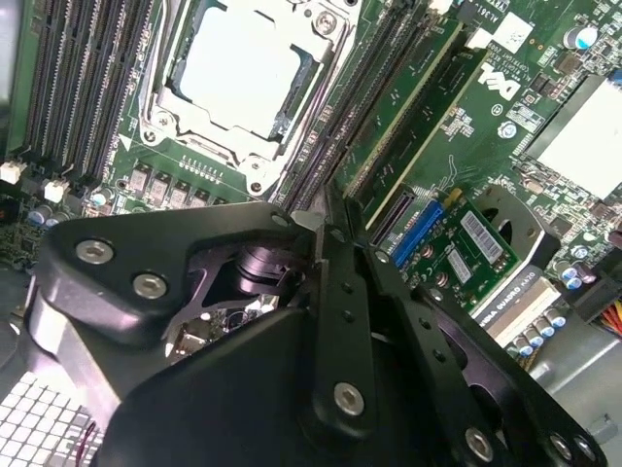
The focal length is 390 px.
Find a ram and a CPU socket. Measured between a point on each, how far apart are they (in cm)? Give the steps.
Ram: at (421, 125), depth ≈ 16.1 cm
CPU socket: at (238, 73), depth ≈ 16.4 cm
Offset in the image plane ≈ 8.0 cm
Depth offset = 16.4 − 16.1 = 0.3 cm
Total distance = √(offset in the image plane² + depth offset²) = √(8.0² + 0.3²) = 8.0 cm
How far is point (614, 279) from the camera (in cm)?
20.4
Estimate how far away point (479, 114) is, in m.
0.177
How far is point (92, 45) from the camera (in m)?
0.163
